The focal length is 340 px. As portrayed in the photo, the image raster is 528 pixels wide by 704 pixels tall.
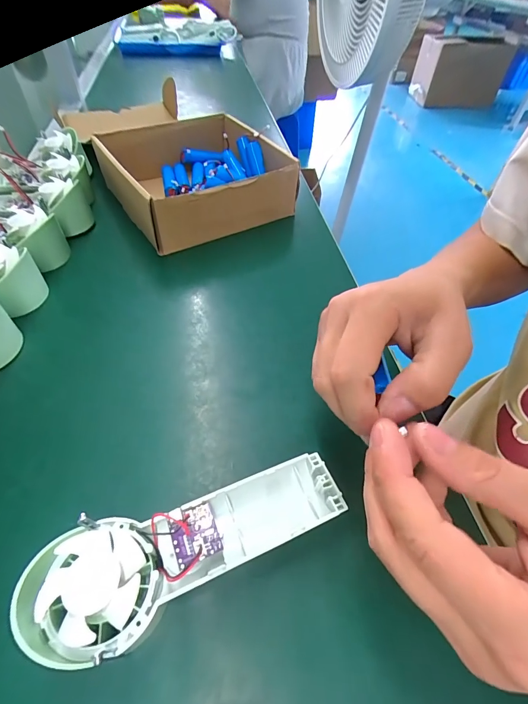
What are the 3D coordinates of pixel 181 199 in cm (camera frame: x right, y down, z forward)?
(-8.8, -16.3, 36.1)

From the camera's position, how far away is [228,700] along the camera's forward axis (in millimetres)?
174

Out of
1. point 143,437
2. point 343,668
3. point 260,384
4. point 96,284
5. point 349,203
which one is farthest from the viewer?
point 349,203

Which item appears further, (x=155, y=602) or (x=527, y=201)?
(x=527, y=201)

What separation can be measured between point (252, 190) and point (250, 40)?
1529mm

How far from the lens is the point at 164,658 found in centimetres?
18.0

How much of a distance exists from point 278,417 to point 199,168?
0.455 metres

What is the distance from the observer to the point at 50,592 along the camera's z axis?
15.8cm

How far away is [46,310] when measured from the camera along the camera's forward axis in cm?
34.0

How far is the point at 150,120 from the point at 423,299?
2.494 feet

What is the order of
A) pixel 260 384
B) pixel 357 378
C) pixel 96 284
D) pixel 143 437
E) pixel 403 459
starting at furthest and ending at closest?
pixel 96 284 > pixel 260 384 > pixel 143 437 > pixel 357 378 > pixel 403 459

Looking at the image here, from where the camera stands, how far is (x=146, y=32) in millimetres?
907

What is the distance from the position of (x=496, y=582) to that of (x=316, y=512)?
0.113 m

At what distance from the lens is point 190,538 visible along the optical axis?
0.632 ft

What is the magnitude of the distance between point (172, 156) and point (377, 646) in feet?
1.981

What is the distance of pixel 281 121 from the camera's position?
1934 millimetres

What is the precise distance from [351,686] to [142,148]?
59.5 cm

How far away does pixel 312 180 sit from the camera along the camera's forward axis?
1.665m

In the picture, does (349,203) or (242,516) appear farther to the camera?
(349,203)

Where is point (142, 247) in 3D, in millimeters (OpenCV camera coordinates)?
(-151, -131, 419)

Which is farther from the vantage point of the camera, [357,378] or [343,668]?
[343,668]

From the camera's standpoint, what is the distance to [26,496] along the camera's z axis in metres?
0.227

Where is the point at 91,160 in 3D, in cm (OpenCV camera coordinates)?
(-26.7, -29.6, 52.0)
